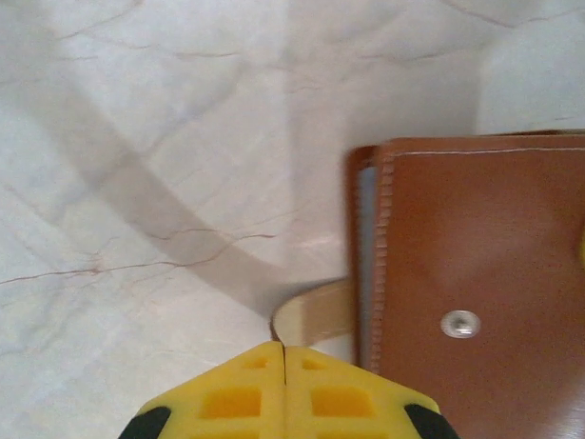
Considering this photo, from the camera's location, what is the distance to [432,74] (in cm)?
10.4

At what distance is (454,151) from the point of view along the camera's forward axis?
94mm

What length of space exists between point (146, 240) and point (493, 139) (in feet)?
0.311

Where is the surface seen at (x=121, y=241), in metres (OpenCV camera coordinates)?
(-0.048, 0.006, 0.103)

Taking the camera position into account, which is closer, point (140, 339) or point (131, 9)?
point (131, 9)

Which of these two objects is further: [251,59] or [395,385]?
[251,59]

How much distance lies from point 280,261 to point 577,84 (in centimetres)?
10.4

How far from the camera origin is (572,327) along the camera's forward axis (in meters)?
0.114

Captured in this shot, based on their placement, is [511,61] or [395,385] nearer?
[395,385]

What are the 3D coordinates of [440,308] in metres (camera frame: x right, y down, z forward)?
(0.044, 0.026, 0.111)

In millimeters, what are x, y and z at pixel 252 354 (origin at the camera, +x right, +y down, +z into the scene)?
(-9, 30, 81)

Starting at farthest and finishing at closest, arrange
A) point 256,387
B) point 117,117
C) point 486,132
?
1. point 486,132
2. point 117,117
3. point 256,387

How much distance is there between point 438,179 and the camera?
0.316ft

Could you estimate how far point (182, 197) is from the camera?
0.102m

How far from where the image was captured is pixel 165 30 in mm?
88

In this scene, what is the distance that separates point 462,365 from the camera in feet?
0.394

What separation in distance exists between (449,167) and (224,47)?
6.4cm

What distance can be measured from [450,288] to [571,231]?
3.4 centimetres

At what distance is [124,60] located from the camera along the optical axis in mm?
88

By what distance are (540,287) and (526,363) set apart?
29mm

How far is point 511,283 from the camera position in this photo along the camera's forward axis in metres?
0.108

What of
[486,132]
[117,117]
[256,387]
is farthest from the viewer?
[486,132]

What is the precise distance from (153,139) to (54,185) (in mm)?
28
